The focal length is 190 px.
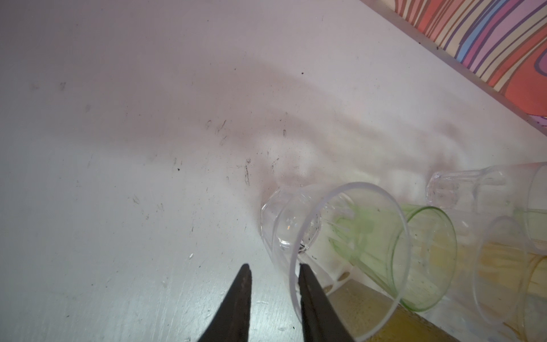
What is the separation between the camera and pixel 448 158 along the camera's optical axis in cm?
27.5

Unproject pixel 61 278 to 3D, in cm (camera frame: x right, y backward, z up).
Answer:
(-14.6, -13.1, -7.0)

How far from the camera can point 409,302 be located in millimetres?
139

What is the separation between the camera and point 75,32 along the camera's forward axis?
13.2 cm

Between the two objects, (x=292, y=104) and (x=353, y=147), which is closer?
(x=292, y=104)

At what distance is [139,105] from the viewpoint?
0.145 meters

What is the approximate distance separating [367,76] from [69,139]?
0.276 m

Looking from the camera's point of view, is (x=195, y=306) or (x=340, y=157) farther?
(x=340, y=157)

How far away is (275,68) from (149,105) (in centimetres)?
11.3

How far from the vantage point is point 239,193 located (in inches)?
6.77

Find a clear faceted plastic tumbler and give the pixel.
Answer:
(284, 219)

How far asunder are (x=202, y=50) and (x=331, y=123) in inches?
5.44

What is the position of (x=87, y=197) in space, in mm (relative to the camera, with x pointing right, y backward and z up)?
(-132, -135, -19)

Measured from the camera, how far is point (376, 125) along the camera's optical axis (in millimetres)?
227

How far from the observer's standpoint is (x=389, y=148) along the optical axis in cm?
23.5

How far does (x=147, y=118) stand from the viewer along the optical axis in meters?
0.147

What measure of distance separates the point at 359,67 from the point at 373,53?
0.095 feet

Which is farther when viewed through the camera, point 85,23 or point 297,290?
point 85,23
